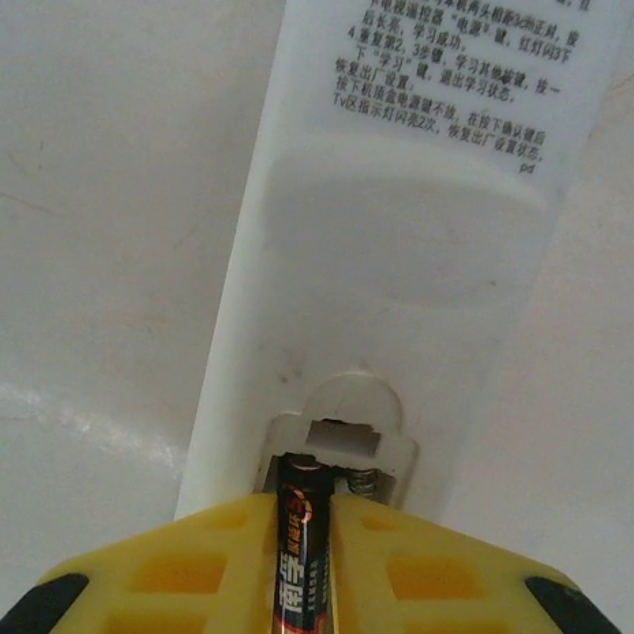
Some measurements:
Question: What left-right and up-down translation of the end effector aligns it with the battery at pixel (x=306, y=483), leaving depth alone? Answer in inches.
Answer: 0.0 to the right; 0.4 up

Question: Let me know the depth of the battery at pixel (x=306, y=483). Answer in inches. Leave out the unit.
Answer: 3.4

